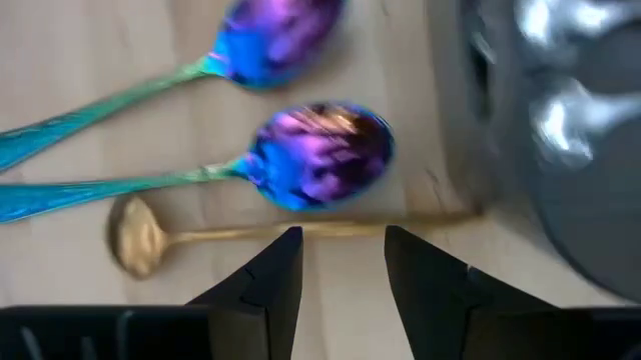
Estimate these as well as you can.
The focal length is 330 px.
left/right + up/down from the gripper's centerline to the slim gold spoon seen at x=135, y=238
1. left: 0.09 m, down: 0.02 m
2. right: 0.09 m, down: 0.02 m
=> 1.
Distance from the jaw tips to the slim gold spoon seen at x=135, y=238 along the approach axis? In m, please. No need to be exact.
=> 0.03 m
